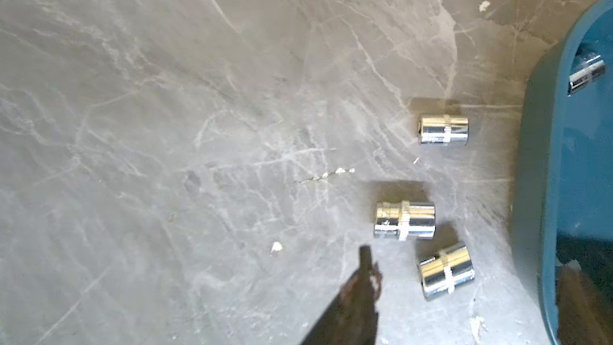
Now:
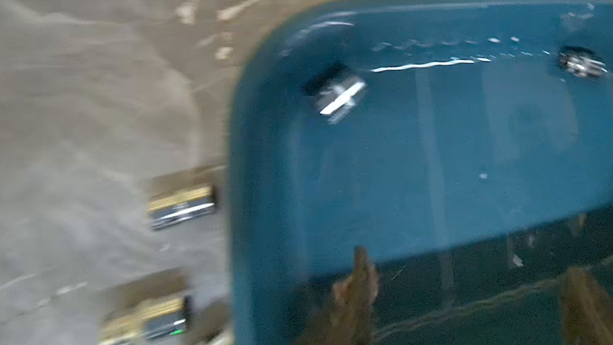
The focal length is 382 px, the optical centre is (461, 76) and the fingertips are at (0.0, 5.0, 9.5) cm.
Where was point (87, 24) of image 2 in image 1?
out of view
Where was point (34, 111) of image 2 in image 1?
[343, 13]
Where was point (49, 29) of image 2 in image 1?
out of view
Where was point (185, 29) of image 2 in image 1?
out of view
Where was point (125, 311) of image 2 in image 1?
[390, 204]
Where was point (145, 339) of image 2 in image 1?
[407, 234]
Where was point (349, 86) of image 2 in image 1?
[592, 65]
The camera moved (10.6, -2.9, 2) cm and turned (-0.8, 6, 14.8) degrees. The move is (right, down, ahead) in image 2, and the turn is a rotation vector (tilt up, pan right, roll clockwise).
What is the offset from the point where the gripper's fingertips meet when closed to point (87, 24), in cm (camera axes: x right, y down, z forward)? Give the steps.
Same point in image 1: out of view, so can't triangulate
Estimated depth ≈ 18.5 cm
Right of the camera ≈ -18.3 cm
Down from the camera ≈ -2.4 cm
From the fingertips = (right, down, depth) - fingertips = (-18.3, -2.4, 18.5) - (0.0, 5.0, 9.5) = (-18.3, -7.4, 9.0) cm
Is that point where the fingertips would close? no
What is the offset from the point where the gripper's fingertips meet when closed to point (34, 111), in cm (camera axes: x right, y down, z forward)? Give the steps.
Same point in image 1: (343, 13)
Lens distortion: small
Without the rotation = (343, 13) rotated by (0.8, -6, -14.8) degrees = (284, 44)
Shift in x = 284 - 34 = 250 px
Pixels from centre = 284 - 461 = -177 px
Depth = (focal length · move right - pixels from centre · move ahead) / shift = (382 · 10.6 - (-177) · 2) / 250 = (4049.2 - (-354)) / 250 = 4403.2 / 250 = 17.6 cm
Right of the camera ≈ -19.8 cm
Down from the camera ≈ 1.5 cm
From the fingertips = (right, down, depth) - fingertips = (-19.8, 1.5, 17.6) - (0.0, 5.0, 9.5) = (-19.8, -3.5, 8.1) cm
Is that point where the fingertips would close? no
